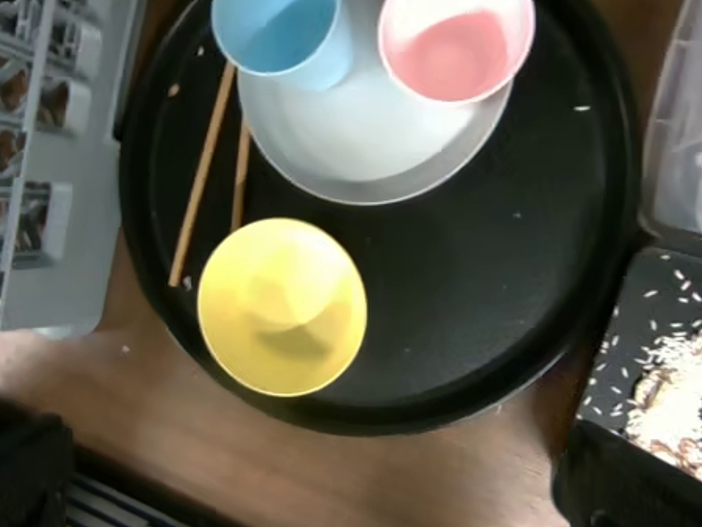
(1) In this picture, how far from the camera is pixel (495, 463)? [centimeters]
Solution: About 37.3 cm
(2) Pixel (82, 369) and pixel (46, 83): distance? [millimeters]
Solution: About 249 mm
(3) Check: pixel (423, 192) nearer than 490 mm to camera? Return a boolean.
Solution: True
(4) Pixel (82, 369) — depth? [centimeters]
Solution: About 44.0 cm
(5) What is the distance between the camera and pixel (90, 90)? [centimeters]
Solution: About 33.3 cm
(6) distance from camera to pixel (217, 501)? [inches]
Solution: About 16.7 in
